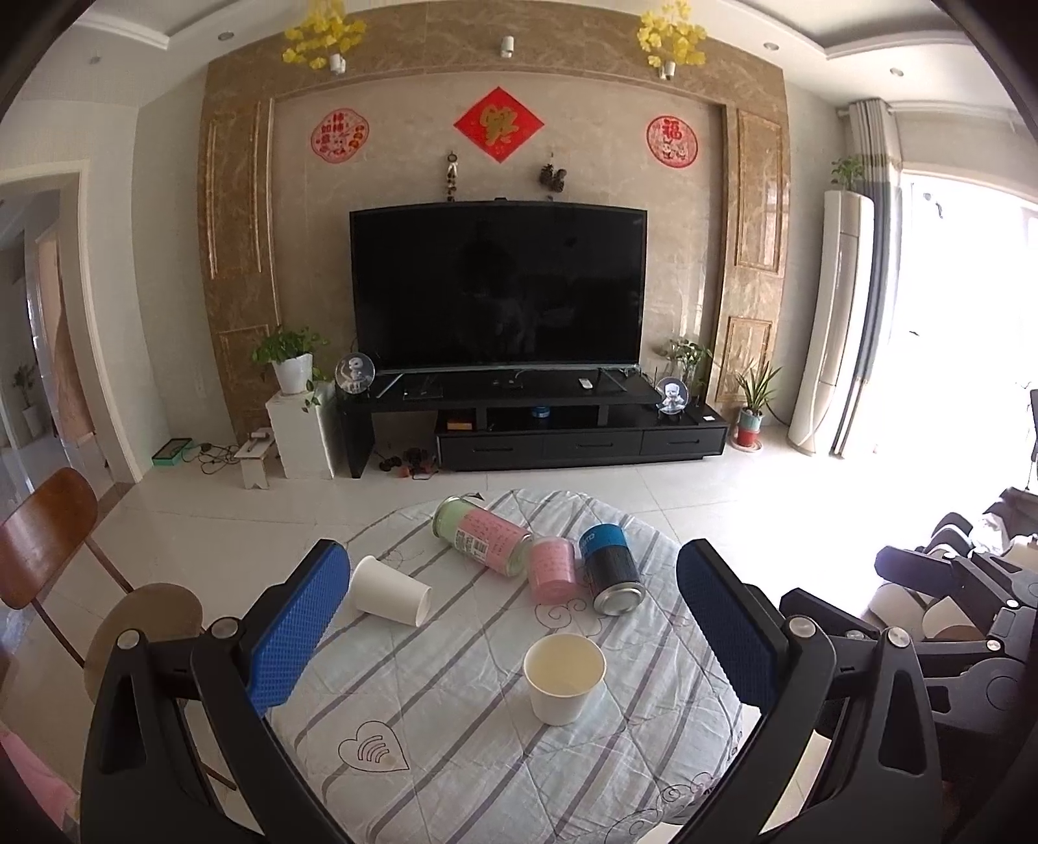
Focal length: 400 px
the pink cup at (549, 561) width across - 5.9 cm.
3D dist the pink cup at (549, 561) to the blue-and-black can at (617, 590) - 9.1 cm.
